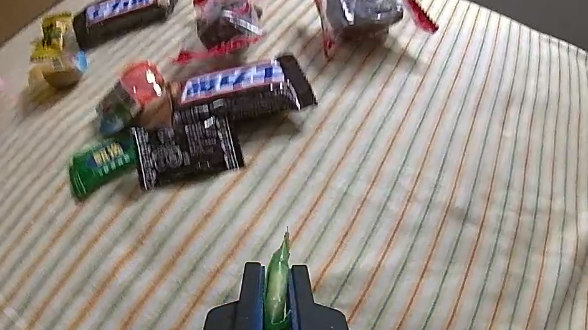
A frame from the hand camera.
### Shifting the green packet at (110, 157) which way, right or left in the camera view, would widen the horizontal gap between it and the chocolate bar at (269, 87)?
left

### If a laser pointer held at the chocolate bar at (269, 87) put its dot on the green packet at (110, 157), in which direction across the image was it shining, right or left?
left

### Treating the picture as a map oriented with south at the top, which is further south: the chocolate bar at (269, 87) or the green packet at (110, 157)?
the chocolate bar

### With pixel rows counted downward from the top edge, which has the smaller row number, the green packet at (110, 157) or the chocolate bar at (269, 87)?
the chocolate bar

